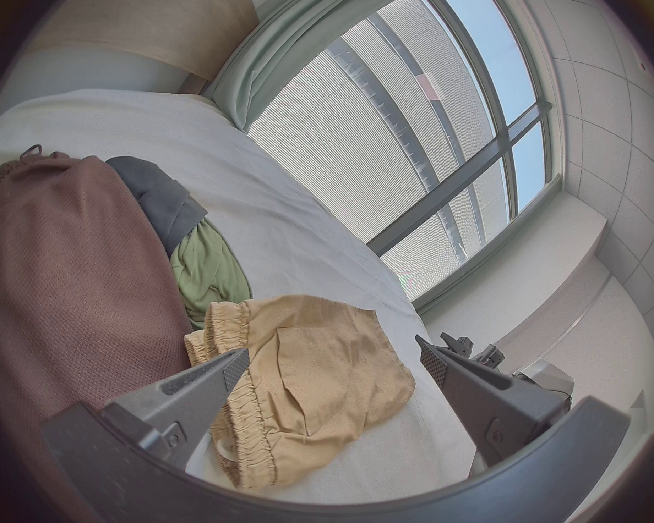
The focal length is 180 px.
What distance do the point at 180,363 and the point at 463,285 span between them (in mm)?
2334

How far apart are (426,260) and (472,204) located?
27.14 inches

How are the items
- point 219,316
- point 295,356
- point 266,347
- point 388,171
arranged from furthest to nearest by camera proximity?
1. point 388,171
2. point 295,356
3. point 266,347
4. point 219,316

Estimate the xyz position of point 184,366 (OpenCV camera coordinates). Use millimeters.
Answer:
(-123, 91, 121)

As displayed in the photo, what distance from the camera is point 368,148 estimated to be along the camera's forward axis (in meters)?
1.061

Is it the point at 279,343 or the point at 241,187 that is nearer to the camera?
the point at 279,343

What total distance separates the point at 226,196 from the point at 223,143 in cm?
32.6

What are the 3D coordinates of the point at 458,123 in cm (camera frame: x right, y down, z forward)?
(99.1, -104.0, 97.5)

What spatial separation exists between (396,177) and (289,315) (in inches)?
53.28

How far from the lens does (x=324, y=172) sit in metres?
1.125

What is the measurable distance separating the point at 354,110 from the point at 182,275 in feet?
3.966

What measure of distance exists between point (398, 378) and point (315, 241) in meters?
0.460

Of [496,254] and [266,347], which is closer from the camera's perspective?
[266,347]

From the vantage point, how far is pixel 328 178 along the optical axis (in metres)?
1.155

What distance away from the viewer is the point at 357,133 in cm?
98.7

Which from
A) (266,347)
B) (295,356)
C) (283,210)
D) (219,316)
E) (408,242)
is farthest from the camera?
(408,242)

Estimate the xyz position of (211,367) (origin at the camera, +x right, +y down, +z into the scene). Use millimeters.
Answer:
(-49, 45, 64)

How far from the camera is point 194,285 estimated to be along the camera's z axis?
0.165 meters

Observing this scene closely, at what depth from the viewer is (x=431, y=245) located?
1561 mm

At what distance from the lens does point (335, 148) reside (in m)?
1.028

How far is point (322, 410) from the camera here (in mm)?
173

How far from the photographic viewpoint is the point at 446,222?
143.0cm

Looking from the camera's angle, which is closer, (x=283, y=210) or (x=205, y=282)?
(x=205, y=282)
